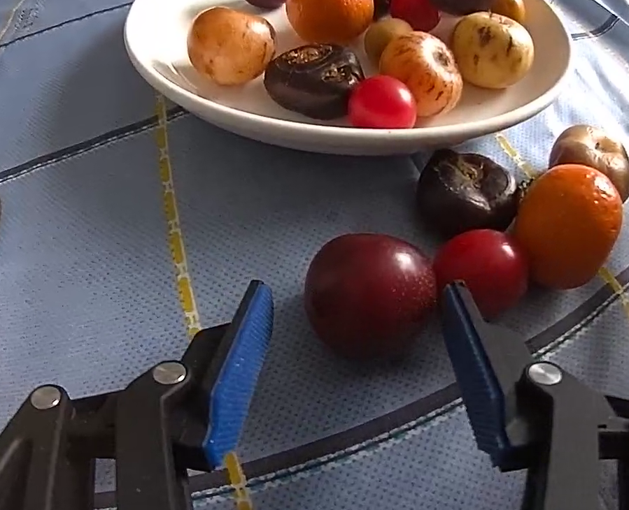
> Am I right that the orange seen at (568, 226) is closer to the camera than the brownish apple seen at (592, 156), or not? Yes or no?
yes
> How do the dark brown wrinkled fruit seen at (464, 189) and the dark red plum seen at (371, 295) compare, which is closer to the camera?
the dark red plum
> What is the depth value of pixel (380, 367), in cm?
~13.8 cm
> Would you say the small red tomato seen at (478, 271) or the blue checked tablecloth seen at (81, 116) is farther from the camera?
the blue checked tablecloth
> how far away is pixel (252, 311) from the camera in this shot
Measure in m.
~0.110 m
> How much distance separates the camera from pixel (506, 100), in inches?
~7.2 in
